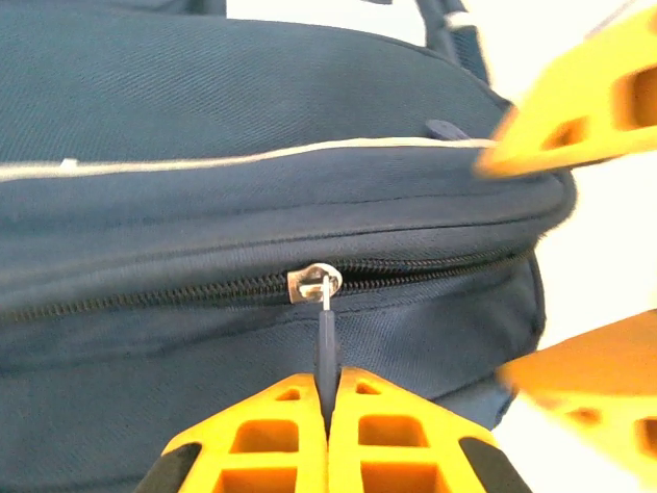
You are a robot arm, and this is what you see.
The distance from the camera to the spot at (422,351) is 13.5 cm.
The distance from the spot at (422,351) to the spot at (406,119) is 9.6 cm.
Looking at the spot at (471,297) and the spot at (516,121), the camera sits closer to the spot at (516,121).
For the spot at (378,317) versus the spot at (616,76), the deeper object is the spot at (378,317).
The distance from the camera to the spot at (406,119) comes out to 17.2 cm.
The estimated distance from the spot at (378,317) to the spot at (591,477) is 25.4 cm.
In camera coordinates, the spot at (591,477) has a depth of 27.5 cm.
